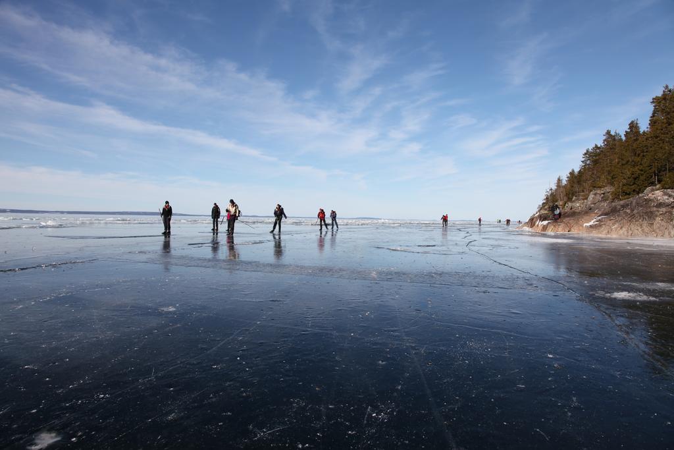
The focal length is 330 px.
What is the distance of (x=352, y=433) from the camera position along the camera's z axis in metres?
2.13

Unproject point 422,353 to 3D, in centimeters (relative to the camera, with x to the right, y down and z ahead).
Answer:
(86, 130, 338)

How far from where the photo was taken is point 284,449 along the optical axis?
1986mm

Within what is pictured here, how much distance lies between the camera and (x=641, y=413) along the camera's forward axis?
237cm

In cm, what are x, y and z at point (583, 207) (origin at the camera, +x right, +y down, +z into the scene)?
(3481, -242, 4719)

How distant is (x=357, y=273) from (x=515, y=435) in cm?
617

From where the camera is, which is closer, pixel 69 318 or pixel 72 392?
pixel 72 392

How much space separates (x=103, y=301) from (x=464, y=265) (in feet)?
27.9

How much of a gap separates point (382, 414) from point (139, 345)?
8.78 ft

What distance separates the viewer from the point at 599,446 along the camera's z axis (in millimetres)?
2023

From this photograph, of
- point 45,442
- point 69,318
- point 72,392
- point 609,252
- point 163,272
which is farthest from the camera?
point 609,252

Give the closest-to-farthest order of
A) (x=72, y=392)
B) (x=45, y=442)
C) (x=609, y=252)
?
(x=45, y=442)
(x=72, y=392)
(x=609, y=252)

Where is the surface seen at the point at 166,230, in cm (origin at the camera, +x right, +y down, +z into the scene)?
(-1035, 36, 2025)

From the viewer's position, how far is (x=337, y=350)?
3.43m

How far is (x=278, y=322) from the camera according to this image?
4301mm

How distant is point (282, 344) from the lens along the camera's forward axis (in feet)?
11.7

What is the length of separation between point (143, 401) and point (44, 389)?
89cm

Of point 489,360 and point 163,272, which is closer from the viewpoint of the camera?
point 489,360

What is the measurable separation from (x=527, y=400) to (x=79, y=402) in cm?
332

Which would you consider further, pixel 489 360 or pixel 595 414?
pixel 489 360

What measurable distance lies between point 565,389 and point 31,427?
386 cm

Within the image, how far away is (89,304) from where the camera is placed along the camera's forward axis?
5.05 metres

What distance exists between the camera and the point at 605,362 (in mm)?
3193
